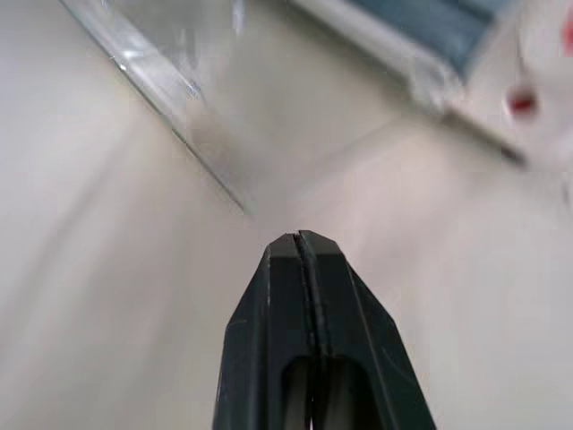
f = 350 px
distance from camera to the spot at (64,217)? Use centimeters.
~16.0 centimeters.
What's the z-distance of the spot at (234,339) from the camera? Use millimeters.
~62 millimeters.
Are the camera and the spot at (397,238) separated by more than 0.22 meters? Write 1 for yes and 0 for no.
0
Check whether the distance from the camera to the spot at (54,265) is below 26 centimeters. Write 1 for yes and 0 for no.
1
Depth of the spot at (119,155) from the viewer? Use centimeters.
~18.5 centimeters.
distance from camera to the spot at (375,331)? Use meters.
~0.062 meters.
